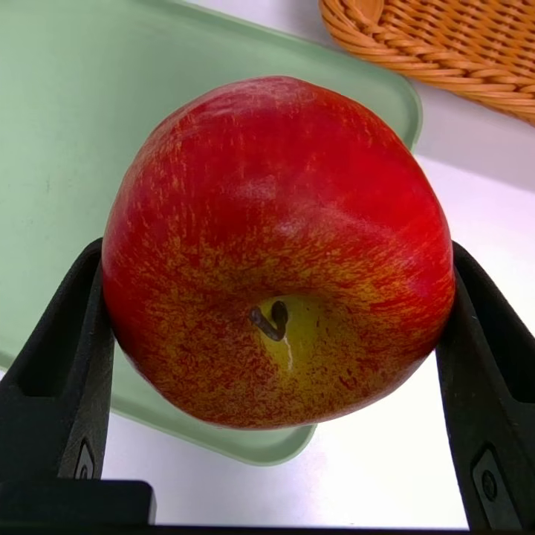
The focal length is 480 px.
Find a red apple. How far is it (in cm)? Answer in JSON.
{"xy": [278, 252], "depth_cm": 7.8}
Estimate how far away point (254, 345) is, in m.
0.094
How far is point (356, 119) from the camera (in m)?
0.086
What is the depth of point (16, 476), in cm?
6.3
